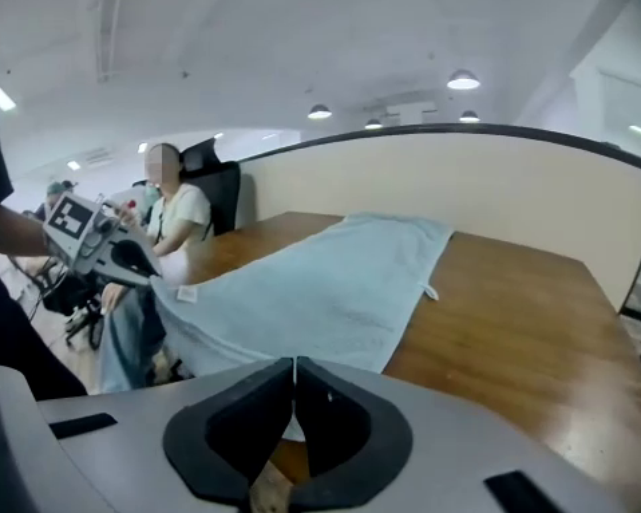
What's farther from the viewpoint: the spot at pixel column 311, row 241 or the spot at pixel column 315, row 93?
The spot at pixel column 315, row 93
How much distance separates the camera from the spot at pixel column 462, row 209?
46.7 cm
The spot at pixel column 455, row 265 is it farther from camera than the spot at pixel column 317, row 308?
Yep
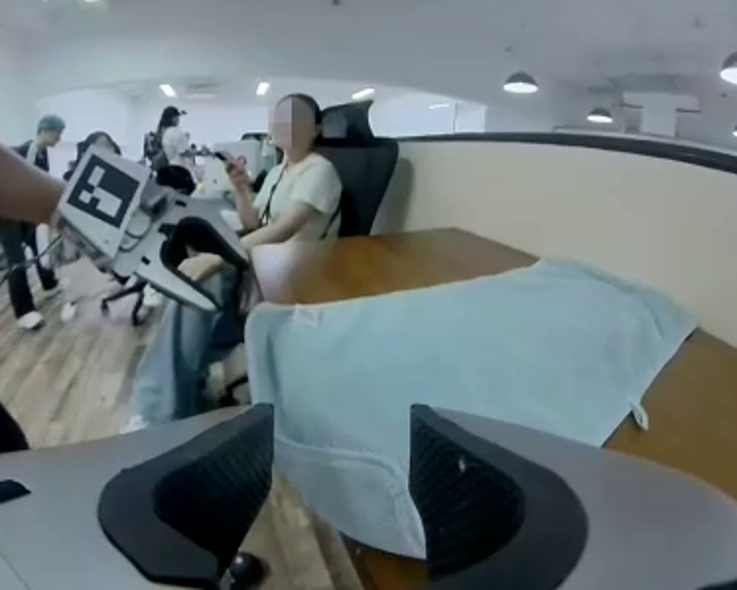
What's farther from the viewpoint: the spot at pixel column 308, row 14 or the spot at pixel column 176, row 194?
The spot at pixel column 308, row 14
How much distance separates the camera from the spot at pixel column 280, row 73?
330.3 cm
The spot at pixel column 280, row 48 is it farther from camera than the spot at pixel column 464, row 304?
Yep
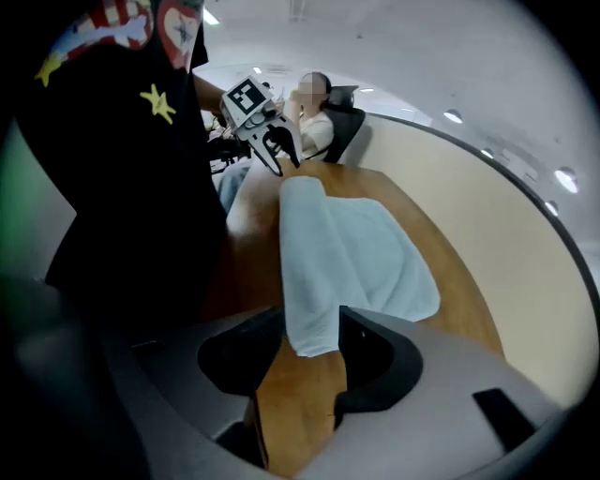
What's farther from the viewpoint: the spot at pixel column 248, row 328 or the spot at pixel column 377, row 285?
The spot at pixel column 377, row 285
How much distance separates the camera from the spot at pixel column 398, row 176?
52.2 cm
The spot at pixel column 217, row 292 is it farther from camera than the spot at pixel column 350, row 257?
Nope
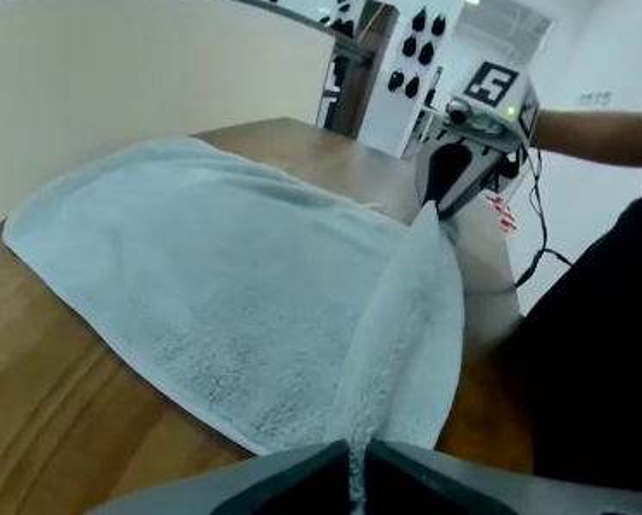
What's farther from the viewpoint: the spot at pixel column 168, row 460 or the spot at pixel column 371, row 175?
The spot at pixel column 371, row 175
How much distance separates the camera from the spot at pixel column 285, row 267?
22.5 cm
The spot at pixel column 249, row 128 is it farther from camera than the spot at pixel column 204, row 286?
Yep
